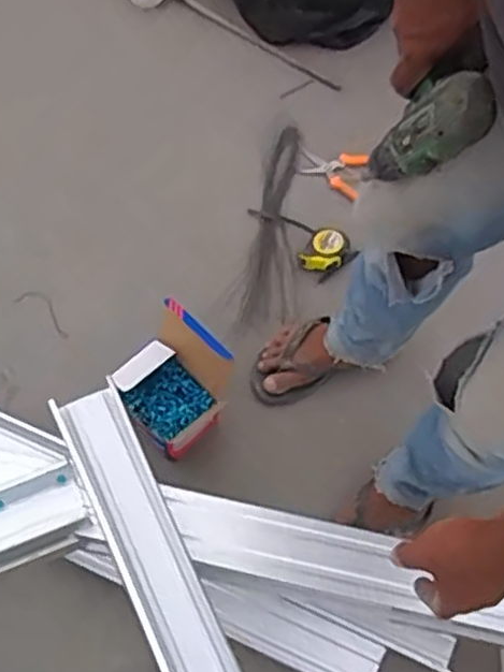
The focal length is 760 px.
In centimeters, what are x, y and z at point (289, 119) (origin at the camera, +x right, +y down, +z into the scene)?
(6.9, -40.3, 146.0)

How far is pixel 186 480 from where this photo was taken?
118.0cm

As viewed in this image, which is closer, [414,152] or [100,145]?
[414,152]

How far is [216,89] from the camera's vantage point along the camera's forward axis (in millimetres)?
1499

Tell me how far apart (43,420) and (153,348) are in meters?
0.23

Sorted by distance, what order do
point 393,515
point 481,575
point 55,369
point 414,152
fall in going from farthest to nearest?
point 55,369, point 393,515, point 414,152, point 481,575

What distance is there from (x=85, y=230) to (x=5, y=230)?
142mm

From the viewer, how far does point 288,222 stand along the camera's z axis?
1362mm

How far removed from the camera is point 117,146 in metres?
1.48

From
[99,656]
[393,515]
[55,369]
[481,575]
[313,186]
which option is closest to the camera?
[481,575]

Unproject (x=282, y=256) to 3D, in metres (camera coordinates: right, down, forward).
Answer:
(0.051, -0.137, 1.334)

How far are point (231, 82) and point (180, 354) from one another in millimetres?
640

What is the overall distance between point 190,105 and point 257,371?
0.58 m

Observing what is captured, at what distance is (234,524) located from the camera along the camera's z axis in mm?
832

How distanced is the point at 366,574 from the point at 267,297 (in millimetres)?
601

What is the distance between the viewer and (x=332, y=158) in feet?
4.63

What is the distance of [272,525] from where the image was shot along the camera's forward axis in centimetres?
83.5

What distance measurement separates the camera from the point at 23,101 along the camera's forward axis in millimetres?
1494

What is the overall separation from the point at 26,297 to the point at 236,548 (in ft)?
2.21

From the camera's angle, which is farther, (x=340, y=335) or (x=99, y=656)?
(x=340, y=335)

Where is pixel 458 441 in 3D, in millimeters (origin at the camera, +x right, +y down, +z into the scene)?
(236, 122, 875)

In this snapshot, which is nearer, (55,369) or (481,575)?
(481,575)

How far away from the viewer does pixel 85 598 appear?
989 mm
